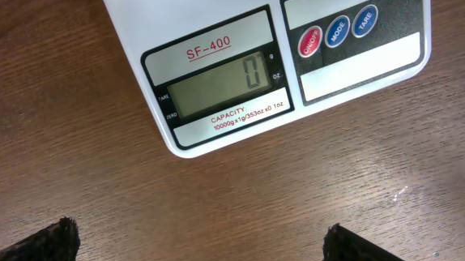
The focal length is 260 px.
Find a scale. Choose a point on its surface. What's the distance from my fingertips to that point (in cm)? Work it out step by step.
Where the fingertips would meet: at (203, 238), depth ≈ 9.5 cm
Scale: at (214, 35), depth ≈ 12.9 cm
Ahead = object depth - fingertip depth = 12.9 - 9.5 = 3.4 cm
Right of the fingertips ≈ 0.5 cm
Down from the fingertips ≈ -8.8 cm
Total distance = sqrt(ahead^2 + right^2 + down^2) = sqrt(3.4^2 + 0.5^2 + (-8.8)^2) = 9.4 cm
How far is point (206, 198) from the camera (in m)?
0.17
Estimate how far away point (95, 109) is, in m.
0.16
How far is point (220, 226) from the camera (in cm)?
17.8
